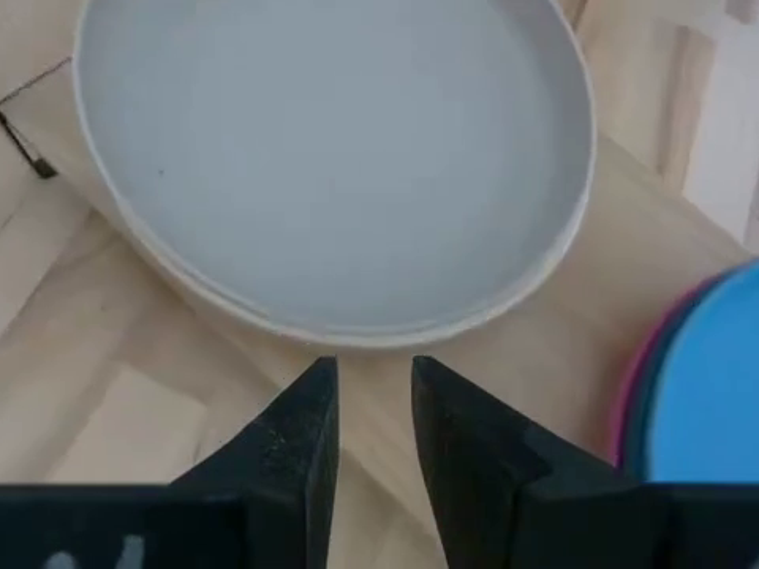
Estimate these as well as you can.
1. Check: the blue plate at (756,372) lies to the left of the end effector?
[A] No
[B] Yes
A
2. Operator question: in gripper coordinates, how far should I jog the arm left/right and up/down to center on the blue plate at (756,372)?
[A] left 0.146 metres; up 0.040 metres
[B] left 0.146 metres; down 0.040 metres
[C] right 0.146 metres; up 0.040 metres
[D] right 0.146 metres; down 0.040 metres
D
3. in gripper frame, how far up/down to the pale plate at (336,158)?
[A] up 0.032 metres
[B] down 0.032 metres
A
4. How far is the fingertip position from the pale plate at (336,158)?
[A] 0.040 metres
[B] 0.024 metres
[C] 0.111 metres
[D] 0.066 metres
C
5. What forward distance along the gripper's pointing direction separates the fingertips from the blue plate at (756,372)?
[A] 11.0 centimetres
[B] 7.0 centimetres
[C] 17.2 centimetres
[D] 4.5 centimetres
B
